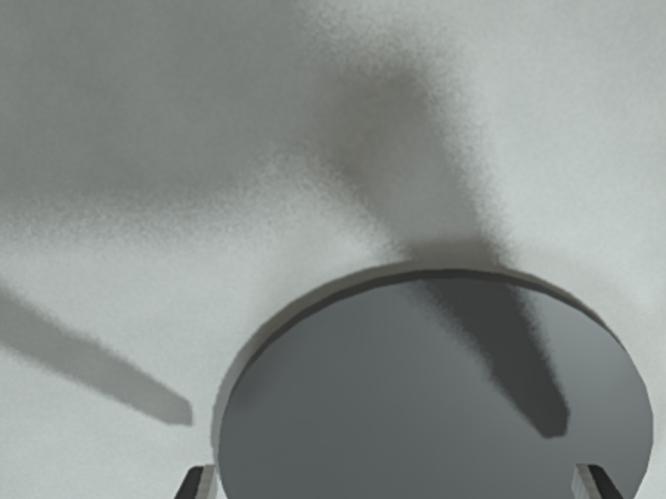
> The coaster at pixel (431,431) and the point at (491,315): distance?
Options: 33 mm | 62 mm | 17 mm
33 mm
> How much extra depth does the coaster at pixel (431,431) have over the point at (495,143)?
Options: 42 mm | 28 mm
28 mm
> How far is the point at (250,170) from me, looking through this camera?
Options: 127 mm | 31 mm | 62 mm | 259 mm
127 mm
